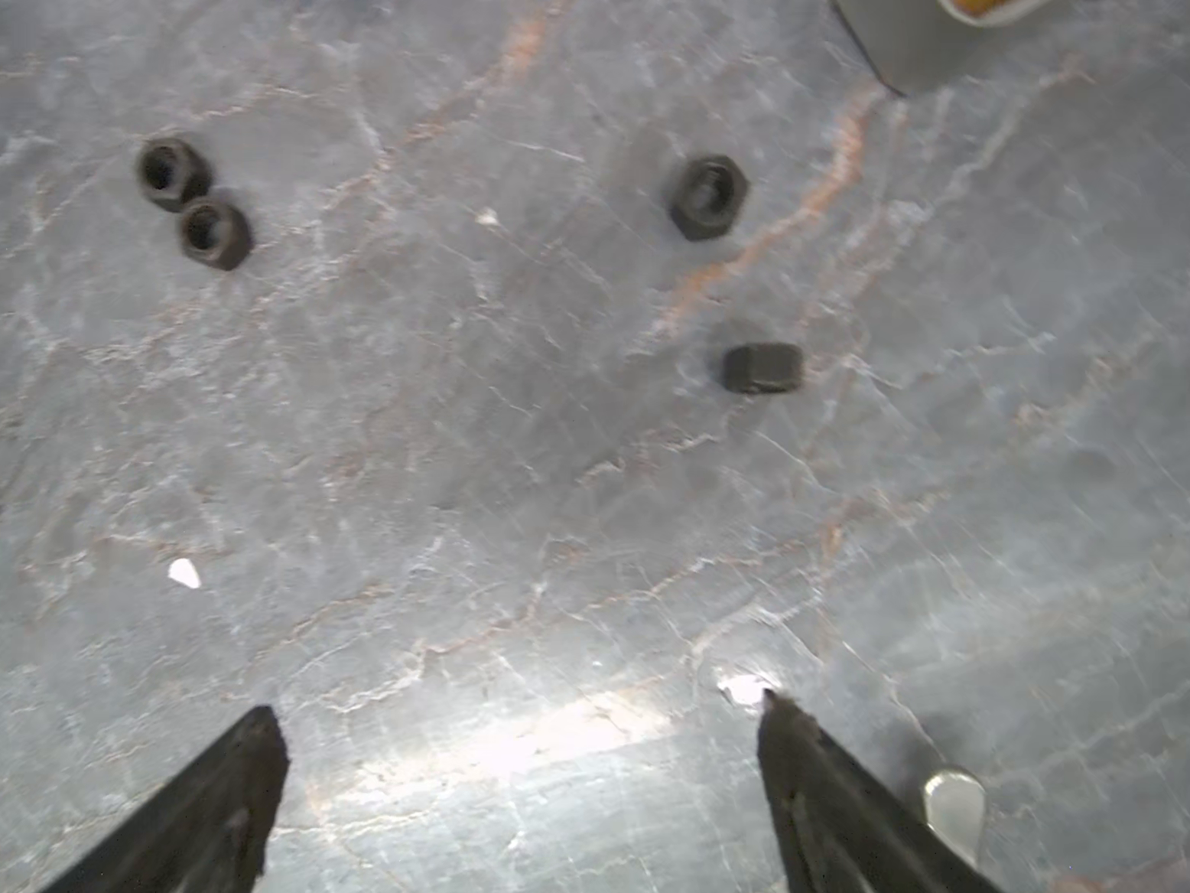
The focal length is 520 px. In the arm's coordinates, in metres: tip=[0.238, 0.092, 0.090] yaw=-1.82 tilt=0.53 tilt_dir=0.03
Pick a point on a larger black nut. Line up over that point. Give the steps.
Larger black nut: pixel (212, 224)
Going straight down, the gripper lands at: (553, 610)
Gap right in the picture: about -0.121 m
Gap up in the picture: about 0.128 m
Picture right, in the arm's axes = (cos(yaw), sin(yaw)) = (cos(-1.82), sin(-1.82)) = (-0.247, -0.969)
Picture up, in the arm's axes = (-sin(yaw), cos(yaw)) = (0.969, -0.247)
Move = gap right * picture right + gap up * picture up = -0.121 * (-0.247, -0.969) + 0.128 * (0.969, -0.247) = (0.154, 0.086) m
Target = tip + move = (0.238, 0.092) + (0.154, 0.086) = (0.392, 0.178) m
Length of the move = sqrt(0.154^2 + 0.086^2) = 0.176 m
Already lined up (within 0.02 m)? 0.176 >= 0.02, so no
